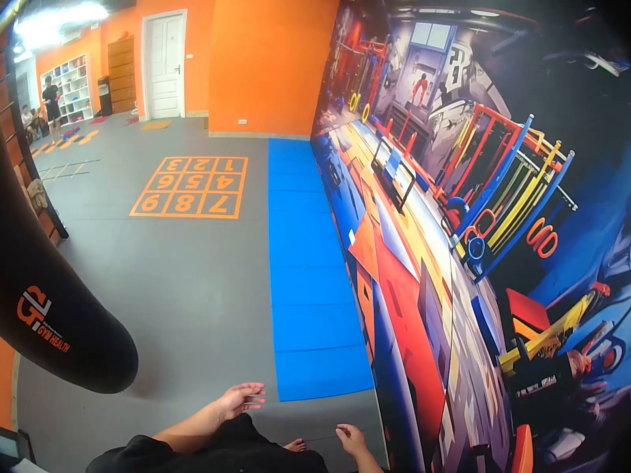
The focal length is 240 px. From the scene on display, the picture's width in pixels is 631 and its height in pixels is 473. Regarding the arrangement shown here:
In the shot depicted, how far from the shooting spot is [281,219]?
7.247 ft

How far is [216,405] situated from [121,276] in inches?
61.34

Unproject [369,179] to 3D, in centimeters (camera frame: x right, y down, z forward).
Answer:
(37.0, -38.9, 158.7)

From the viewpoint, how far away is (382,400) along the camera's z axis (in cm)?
124.4

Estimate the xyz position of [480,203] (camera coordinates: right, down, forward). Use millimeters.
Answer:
(589, -119, 711)

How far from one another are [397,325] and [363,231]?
0.721 metres

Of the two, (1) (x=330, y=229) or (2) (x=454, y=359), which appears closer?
(2) (x=454, y=359)

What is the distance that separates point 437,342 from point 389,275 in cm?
50.7

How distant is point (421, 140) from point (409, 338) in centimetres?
97.6

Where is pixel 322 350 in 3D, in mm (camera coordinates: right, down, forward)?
(51, 732, 1442)

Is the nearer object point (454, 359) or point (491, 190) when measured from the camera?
point (491, 190)

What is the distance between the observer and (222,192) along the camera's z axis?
2378 mm

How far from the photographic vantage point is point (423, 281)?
40.73 inches

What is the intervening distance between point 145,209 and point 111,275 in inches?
32.37

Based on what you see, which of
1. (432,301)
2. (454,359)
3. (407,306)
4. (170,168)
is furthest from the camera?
(170,168)

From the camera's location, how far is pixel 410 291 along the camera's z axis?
111.7 centimetres

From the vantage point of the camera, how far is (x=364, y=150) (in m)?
1.661

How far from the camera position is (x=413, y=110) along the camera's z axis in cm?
105.8

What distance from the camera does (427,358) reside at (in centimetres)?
92.1

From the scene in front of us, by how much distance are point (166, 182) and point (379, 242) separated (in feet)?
7.618

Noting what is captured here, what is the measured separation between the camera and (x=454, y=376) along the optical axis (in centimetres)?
73.4

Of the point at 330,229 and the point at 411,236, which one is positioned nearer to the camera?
the point at 411,236

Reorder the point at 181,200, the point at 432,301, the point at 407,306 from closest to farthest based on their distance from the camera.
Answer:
the point at 432,301 → the point at 407,306 → the point at 181,200
